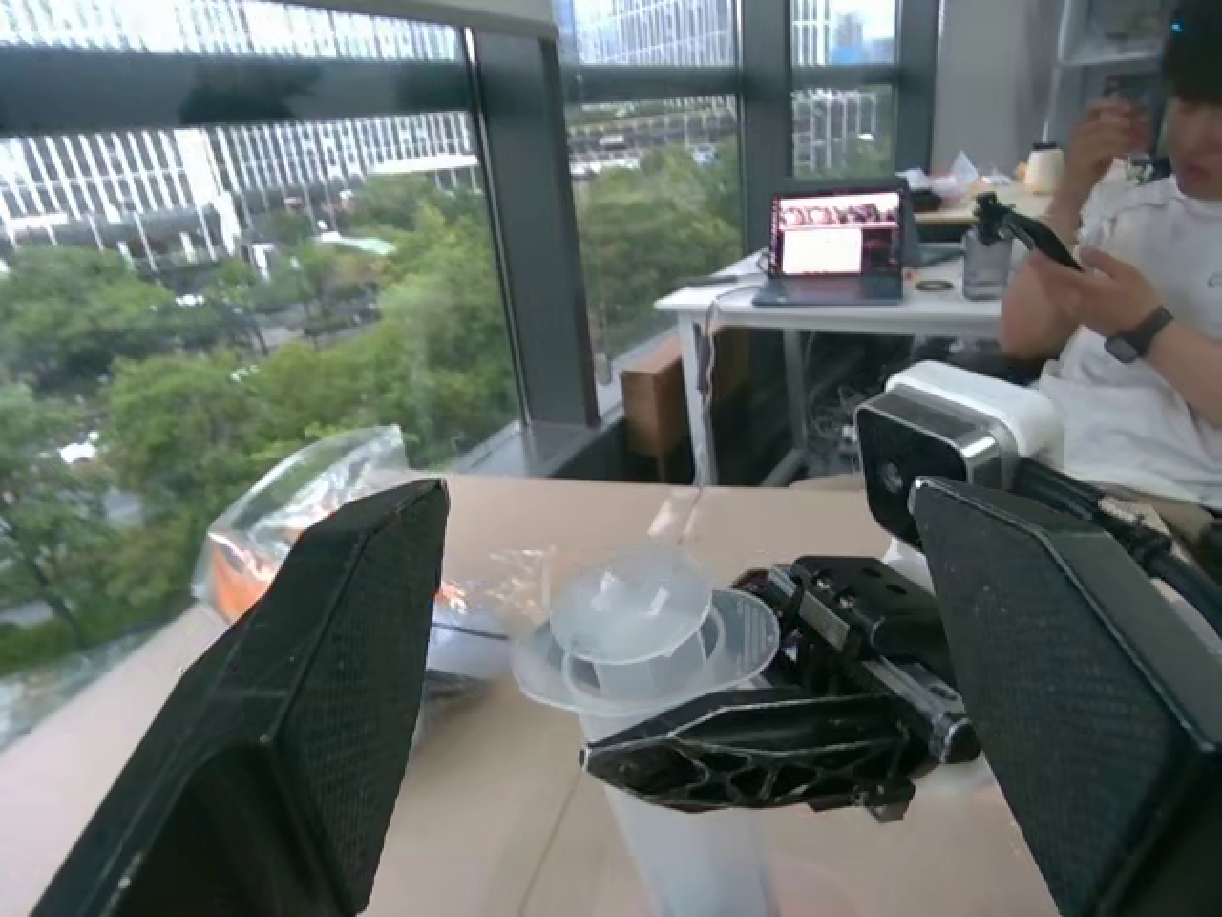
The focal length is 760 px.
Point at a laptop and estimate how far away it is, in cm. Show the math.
Pixel: (837, 234)
Endpoints: (772, 242), (904, 242)
Span in the image = 904 - 772 = 132 px
Real span ≈ 26.7 cm
Depth = focal length · real span / span in the image = 760 · 26.7 / 132 = 153.7 cm
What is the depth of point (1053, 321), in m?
1.058
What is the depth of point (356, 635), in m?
0.070
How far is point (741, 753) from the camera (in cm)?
16.0
